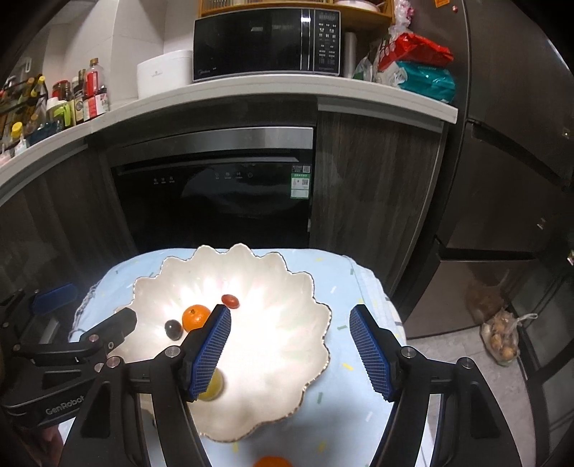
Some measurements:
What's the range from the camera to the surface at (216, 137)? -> Somewhere near 0.434 m.
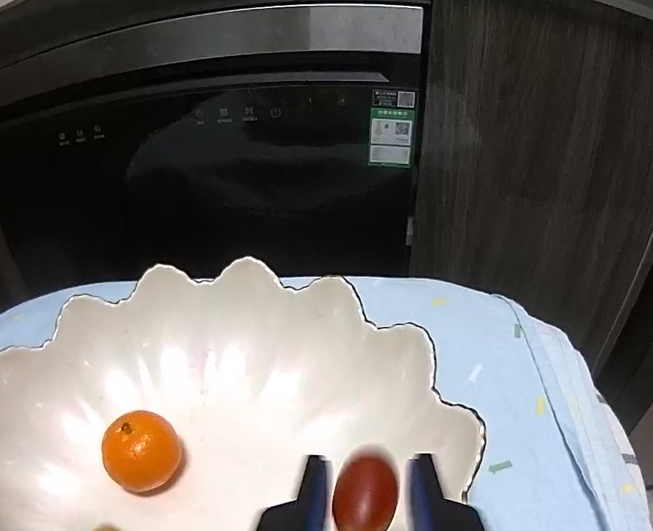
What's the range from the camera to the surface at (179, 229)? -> Somewhere near 0.544 m.
